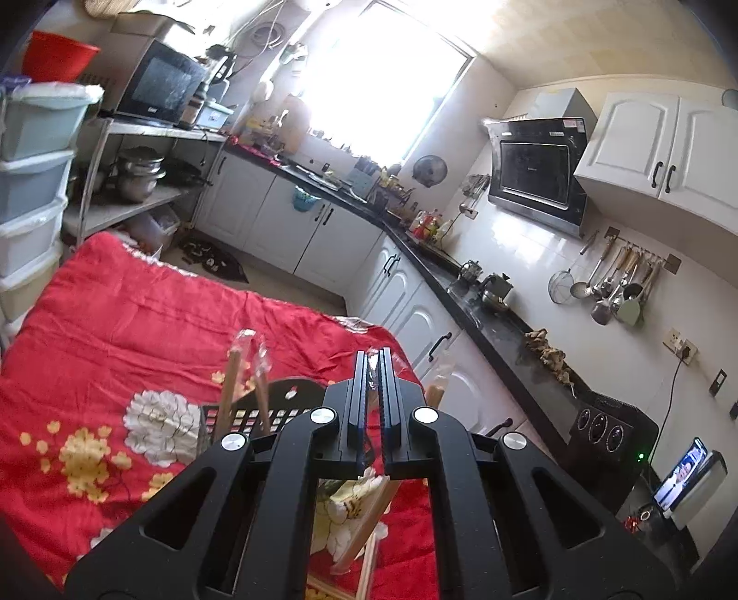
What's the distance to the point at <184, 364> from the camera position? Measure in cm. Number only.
34.5
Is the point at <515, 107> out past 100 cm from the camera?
yes
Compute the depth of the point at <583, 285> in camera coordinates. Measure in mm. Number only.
1005
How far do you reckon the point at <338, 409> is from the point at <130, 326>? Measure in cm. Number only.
42.7
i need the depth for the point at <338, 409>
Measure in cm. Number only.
8.5
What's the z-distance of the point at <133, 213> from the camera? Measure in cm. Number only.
84.0
